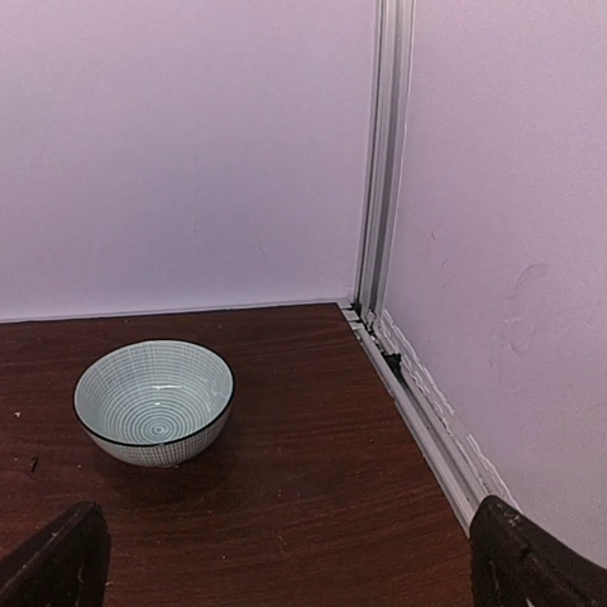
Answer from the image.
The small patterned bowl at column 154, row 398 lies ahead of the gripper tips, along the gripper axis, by 190mm.
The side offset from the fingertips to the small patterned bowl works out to 97mm left.
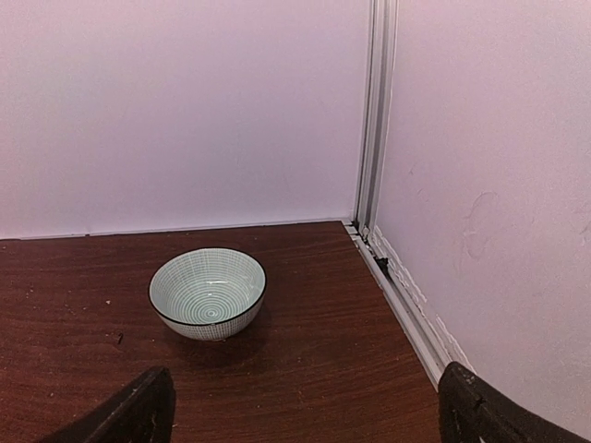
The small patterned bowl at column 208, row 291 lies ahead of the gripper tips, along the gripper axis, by 194mm.
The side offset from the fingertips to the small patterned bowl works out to 99mm left.
